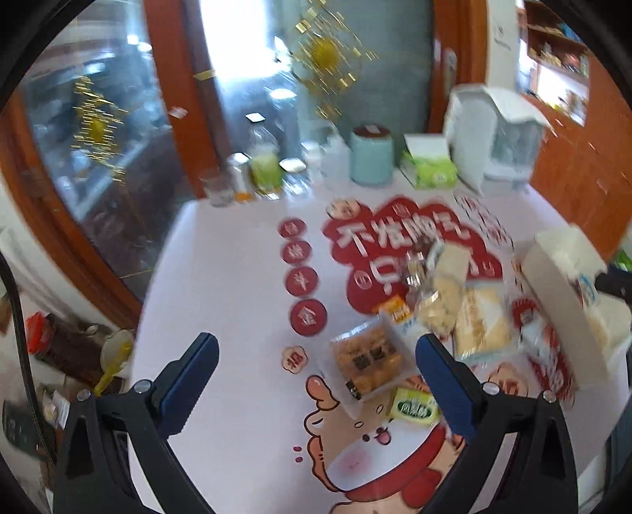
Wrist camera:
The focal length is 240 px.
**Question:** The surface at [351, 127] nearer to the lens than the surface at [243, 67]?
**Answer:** no

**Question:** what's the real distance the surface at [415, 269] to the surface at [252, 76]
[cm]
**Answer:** Close to 53.2 cm.

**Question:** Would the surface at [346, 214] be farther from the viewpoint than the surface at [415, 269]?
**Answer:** yes

